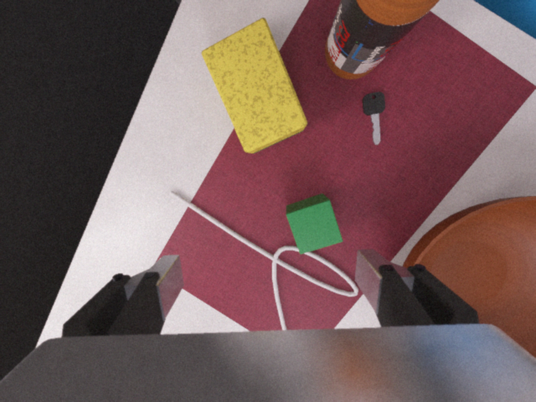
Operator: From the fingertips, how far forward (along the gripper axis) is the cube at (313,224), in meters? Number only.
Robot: 0.069
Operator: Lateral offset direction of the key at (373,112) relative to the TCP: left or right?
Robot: right
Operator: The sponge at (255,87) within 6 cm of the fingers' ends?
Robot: no
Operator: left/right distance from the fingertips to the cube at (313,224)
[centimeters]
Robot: 4.0 to the right
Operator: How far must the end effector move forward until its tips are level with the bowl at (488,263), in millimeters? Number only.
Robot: 83
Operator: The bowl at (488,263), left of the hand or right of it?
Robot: right
